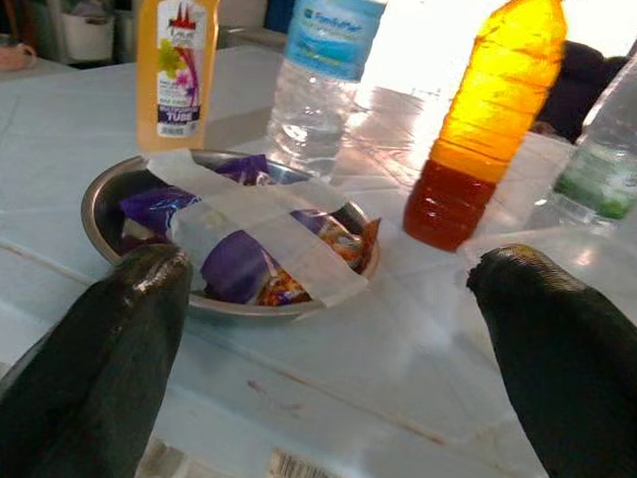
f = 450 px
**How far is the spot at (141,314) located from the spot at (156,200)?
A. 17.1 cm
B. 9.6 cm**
A.

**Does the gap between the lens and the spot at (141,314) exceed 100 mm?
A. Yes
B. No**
B.

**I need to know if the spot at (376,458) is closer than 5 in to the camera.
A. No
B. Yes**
A.

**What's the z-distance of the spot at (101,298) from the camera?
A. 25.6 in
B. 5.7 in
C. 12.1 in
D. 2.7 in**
D.

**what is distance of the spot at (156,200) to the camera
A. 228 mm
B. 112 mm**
A.

